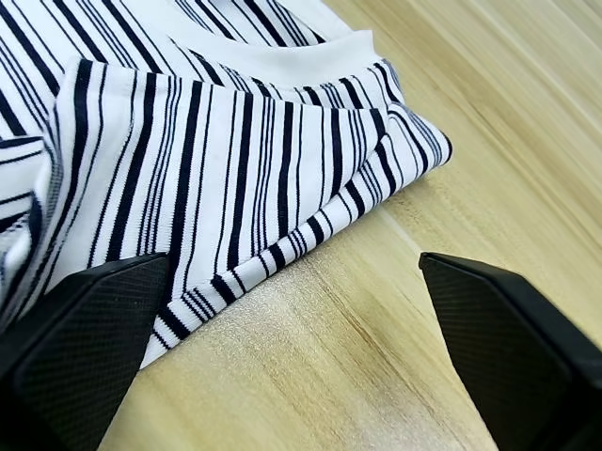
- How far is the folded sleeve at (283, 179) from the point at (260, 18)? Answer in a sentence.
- The real-world distance between the folded sleeve at (283, 179) and the point at (260, 18) is approximately 9.4 centimetres.
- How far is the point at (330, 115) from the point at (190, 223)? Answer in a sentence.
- The real-world distance between the point at (330, 115) and the point at (190, 223) is approximately 7.9 centimetres.
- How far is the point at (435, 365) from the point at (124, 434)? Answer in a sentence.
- The real-world distance between the point at (435, 365) and the point at (124, 434) is approximately 10.4 centimetres.
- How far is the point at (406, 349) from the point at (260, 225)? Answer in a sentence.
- The real-world distance between the point at (406, 349) and the point at (260, 225) is approximately 7.3 centimetres.
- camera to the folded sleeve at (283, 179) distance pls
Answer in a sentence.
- In camera coordinates, the folded sleeve at (283, 179) has a depth of 11.5 centimetres.
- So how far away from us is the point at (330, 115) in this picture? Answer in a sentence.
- The point at (330, 115) sits 13.0 centimetres from the camera.
